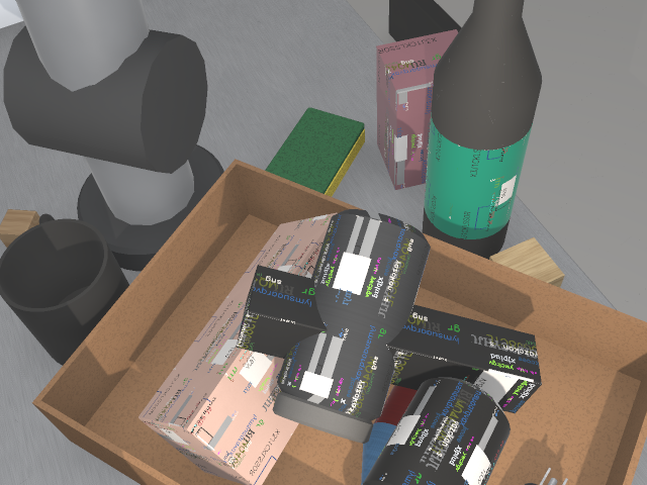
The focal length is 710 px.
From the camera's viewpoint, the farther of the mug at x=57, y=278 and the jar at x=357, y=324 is the mug.
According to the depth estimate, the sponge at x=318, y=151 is 69.3 cm from the camera.
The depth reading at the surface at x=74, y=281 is 63.4 cm.
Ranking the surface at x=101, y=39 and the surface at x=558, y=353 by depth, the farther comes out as the surface at x=558, y=353.
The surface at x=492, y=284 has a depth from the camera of 56.3 cm.
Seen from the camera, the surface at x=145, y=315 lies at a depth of 58.5 cm.
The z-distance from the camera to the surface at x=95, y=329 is 53.5 cm.
